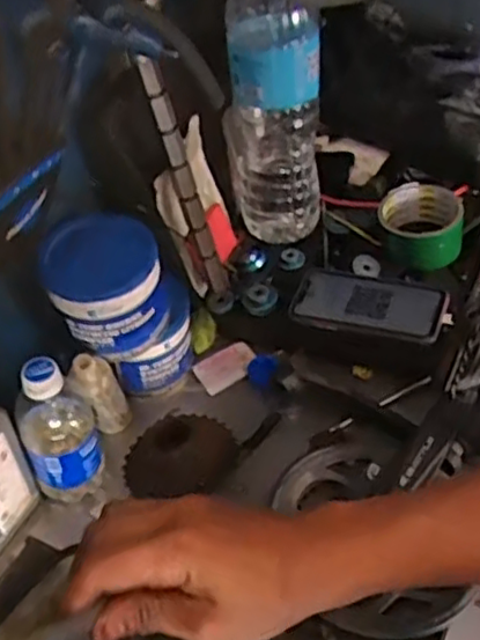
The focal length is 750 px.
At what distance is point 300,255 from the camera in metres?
0.823

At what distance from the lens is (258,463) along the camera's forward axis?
0.716 meters

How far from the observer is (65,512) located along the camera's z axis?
2.281 feet

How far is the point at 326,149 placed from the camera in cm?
91.0

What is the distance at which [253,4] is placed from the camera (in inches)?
28.28

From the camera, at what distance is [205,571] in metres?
0.364

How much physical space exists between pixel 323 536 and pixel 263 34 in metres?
0.490

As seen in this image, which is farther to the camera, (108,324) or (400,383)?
(400,383)

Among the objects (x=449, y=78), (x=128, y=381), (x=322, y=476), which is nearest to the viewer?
(x=322, y=476)

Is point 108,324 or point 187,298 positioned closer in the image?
point 108,324

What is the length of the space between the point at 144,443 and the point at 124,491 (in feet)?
0.204

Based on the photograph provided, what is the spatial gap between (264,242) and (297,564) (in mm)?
514

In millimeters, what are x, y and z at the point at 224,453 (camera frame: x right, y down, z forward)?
(-14, 127, 710)

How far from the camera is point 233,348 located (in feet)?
2.659

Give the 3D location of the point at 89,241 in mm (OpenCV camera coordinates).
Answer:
(-131, -68, 654)

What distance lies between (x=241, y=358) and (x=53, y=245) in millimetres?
254

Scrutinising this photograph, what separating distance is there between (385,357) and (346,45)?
14.52 inches

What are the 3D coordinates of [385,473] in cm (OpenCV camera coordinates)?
(12.9, 13.6, 65.4)

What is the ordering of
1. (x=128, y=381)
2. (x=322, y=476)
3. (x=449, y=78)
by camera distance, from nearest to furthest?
1. (x=322, y=476)
2. (x=128, y=381)
3. (x=449, y=78)

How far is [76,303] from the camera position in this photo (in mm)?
637

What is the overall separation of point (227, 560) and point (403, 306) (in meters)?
0.444

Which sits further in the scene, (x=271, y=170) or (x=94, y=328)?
(x=271, y=170)

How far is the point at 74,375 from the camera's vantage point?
2.172 feet
